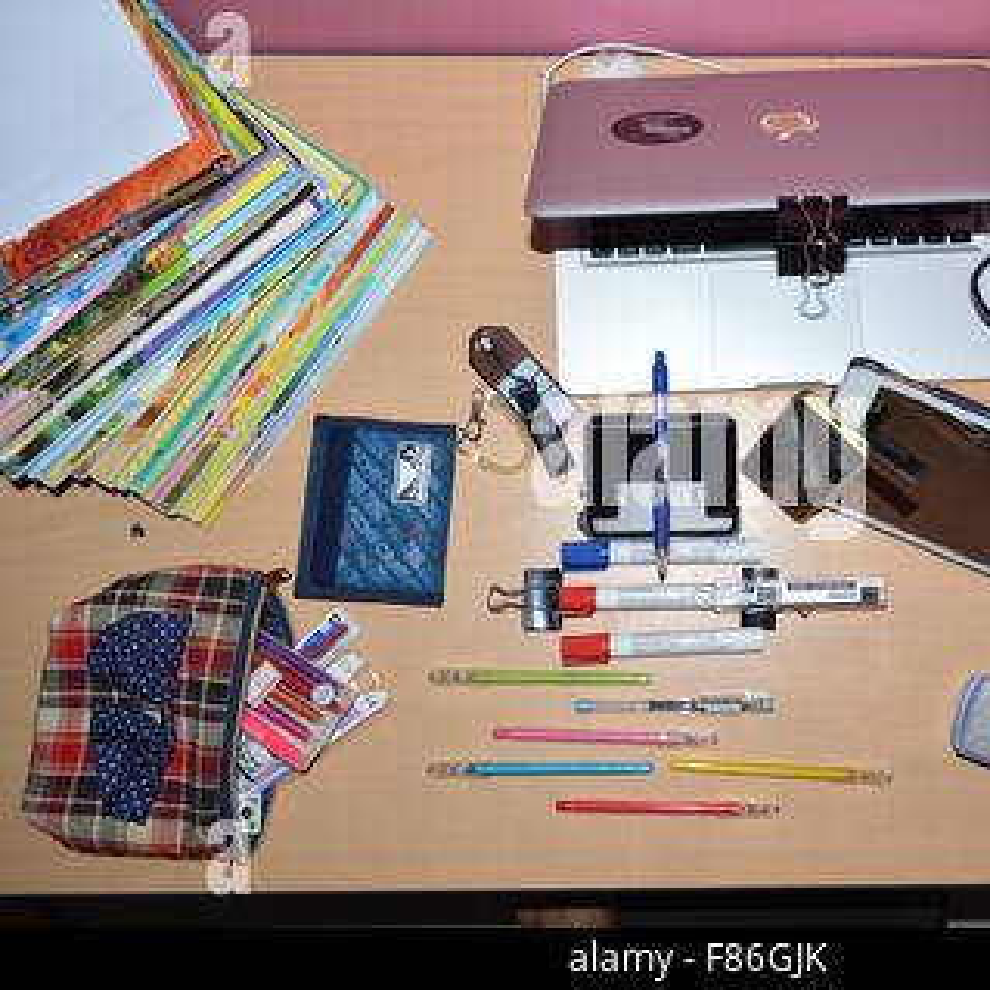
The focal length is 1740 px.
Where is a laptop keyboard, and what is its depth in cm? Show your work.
Pixel: (752, 246)
Opposite edges: (591, 243), (976, 231)
Apparent span = √((976 - 591)² + (243 - 231)²) = 385 px
True span ≈ 25.3 cm
Depth = focal length · true span / apparent span = 1740 · 25.3 / 385 = 114.3 cm
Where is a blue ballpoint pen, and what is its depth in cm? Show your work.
Pixel: (662, 467)
Opposite edges: (659, 352), (662, 578)
Apparent span = √((662 - 659)² + (578 - 352)²) = 226 px
True span ≈ 14.5 cm
Depth = focal length · true span / apparent span = 1740 · 14.5 / 226 = 111.6 cm
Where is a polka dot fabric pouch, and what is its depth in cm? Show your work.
Pixel: (147, 712)
Opposite edges: (88, 851), (209, 569)
Apparent span = √((209 - 88)² + (851 - 569)²) = 307 px
True span ≈ 19.1 cm
Depth = focal length · true span / apparent span = 1740 · 19.1 / 307 = 108.3 cm
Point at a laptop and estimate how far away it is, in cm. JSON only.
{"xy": [718, 197], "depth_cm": 100.7}
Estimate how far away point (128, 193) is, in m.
1.06
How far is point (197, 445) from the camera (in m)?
1.12
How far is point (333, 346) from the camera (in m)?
1.14
